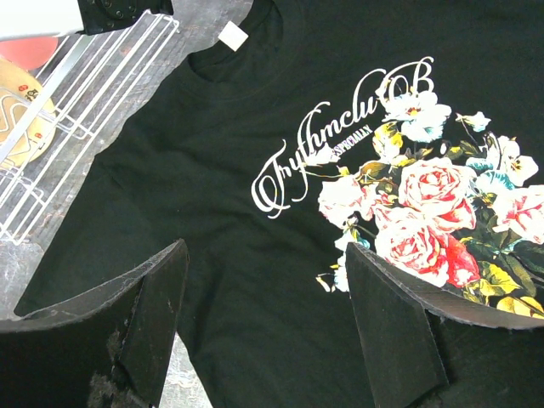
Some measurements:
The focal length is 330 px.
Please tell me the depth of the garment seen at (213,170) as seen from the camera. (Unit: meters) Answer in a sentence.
From the viewpoint of this photo, the garment seen at (213,170) is 0.383 meters away.
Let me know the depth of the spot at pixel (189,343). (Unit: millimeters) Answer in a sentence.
The spot at pixel (189,343) lies at roughly 327 millimeters from the camera.
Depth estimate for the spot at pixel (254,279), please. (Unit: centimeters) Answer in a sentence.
Looking through the camera, the spot at pixel (254,279) is about 33.3 centimeters away.
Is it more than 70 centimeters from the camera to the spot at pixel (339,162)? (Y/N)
N.
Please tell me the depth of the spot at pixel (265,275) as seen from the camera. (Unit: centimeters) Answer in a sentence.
In camera coordinates, the spot at pixel (265,275) has a depth of 33.0 centimeters.
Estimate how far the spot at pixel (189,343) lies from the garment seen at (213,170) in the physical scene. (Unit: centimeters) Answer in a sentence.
The 3D distance between the garment seen at (213,170) and the spot at pixel (189,343) comes to 18.6 centimeters.
